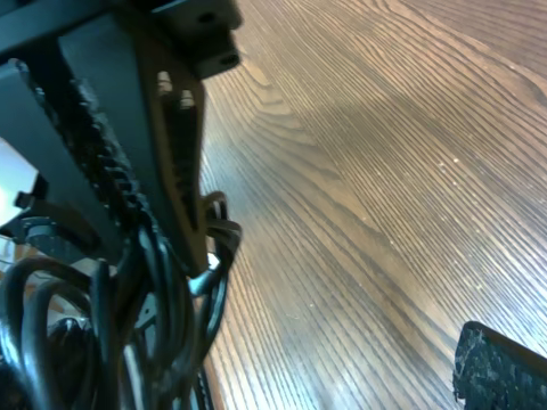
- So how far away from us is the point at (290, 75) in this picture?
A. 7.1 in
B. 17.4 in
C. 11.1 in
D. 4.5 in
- B.
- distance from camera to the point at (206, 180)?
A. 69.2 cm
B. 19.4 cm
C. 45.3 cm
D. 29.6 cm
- C.
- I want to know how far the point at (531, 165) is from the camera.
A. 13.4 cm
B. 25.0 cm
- B.
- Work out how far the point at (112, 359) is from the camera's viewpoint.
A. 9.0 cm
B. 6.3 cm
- A.
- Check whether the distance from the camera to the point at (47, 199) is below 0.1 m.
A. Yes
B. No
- B.
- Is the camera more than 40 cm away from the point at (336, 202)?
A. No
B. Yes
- A.
